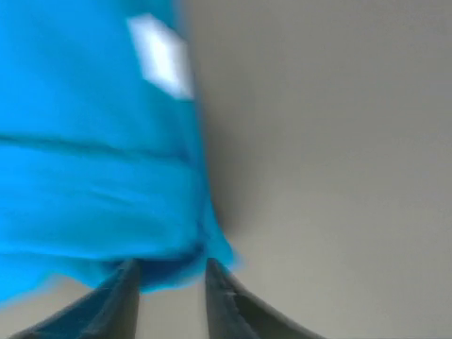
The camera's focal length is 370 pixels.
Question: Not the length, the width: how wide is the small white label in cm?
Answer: About 2.2 centimetres, judging by the image.

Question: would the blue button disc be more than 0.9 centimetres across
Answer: There isn't a blue button disc in this view.

